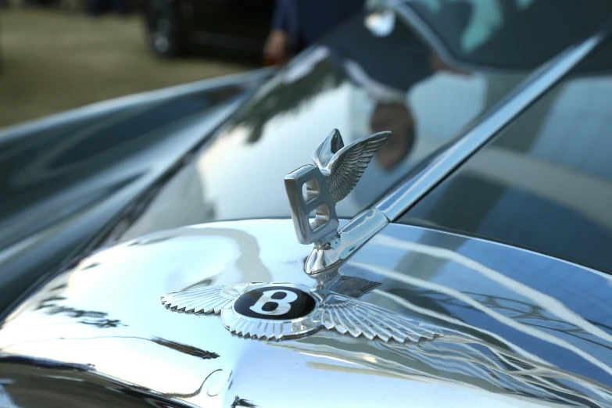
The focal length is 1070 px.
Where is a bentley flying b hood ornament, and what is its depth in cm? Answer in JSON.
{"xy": [325, 198], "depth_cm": 60.3}
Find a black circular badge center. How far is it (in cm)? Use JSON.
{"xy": [275, 303], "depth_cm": 58.3}
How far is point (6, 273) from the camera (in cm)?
78.7
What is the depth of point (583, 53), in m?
0.854
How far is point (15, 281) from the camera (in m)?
0.772
